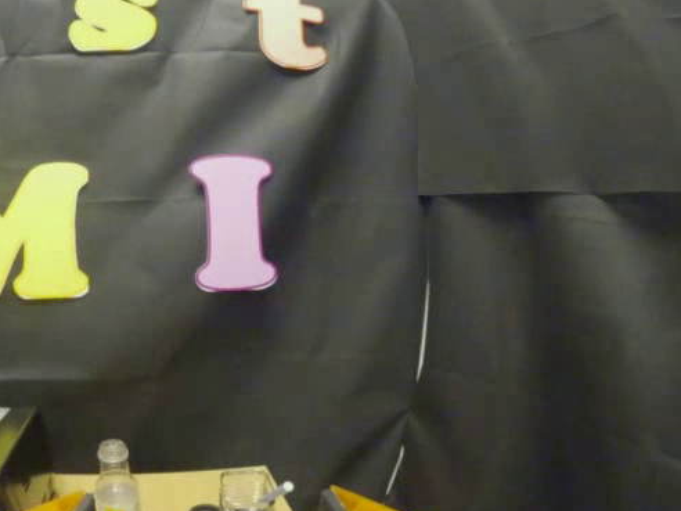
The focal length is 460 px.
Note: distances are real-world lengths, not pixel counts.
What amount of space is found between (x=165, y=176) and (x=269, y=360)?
463 mm

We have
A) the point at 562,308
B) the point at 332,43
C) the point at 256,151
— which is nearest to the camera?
the point at 562,308

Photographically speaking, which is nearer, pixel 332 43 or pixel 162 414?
pixel 162 414

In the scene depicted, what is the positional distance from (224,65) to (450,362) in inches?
34.07

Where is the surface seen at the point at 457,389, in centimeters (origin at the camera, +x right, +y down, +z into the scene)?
(26.5, 30.5, 89.4)

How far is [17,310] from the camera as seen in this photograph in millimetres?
633

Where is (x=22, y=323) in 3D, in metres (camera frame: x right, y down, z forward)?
(-0.562, 0.124, 0.636)

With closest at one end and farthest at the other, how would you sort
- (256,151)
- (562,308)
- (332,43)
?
(562,308) < (256,151) < (332,43)

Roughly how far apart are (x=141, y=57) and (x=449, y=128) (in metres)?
0.692

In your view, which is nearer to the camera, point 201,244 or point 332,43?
point 201,244

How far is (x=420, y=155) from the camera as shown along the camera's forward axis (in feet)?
3.459

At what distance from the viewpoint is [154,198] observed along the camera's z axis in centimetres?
78.6

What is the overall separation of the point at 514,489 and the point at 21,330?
3.296ft

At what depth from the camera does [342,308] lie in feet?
3.075

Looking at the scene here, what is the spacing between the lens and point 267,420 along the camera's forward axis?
844 mm

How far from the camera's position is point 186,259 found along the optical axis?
797 millimetres

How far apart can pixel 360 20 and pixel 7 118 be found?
3.016 feet

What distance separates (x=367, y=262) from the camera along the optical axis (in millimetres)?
969

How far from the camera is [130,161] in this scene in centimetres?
77.2

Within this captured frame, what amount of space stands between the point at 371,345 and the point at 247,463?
39.3cm

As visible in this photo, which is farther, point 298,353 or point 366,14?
point 366,14

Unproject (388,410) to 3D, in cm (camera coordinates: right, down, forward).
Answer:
(12.7, 39.4, 97.4)

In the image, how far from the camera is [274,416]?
851 mm
